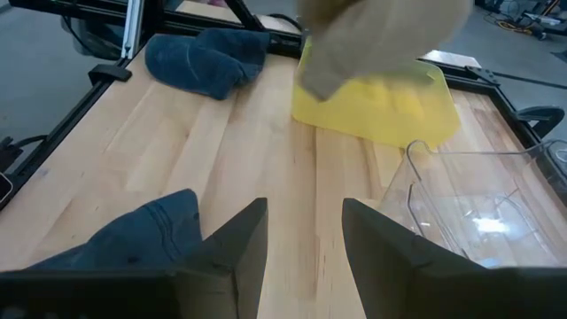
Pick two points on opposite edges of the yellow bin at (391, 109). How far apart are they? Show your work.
True size ≈ 25.1 cm
Edges: (292, 101), (453, 105)
Apparent size = sqrt((453 - 292)^2 + (105 - 101)^2) = 161 px
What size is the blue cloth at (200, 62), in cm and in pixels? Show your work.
True size ≈ 20.1 cm
Edges: (145, 59), (262, 66)
Apparent size = sqrt((262 - 145)^2 + (66 - 59)^2) = 117 px
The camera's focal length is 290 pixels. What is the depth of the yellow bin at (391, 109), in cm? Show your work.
Depth = focal length * true size / apparent size = 290 * 25.1 / 161 = 45.2 cm
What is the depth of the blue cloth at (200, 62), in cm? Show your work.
Depth = focal length * true size / apparent size = 290 * 20.1 / 117 = 49.8 cm
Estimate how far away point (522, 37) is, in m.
3.413
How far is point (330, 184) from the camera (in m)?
0.387
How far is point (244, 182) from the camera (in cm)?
36.8
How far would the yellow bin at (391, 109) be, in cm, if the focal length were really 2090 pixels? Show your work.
Depth = focal length * true size / apparent size = 2090 * 25.1 / 161 = 325.8 cm
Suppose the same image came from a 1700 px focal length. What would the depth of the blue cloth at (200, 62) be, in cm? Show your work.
Depth = focal length * true size / apparent size = 1700 * 20.1 / 117 = 292.1 cm
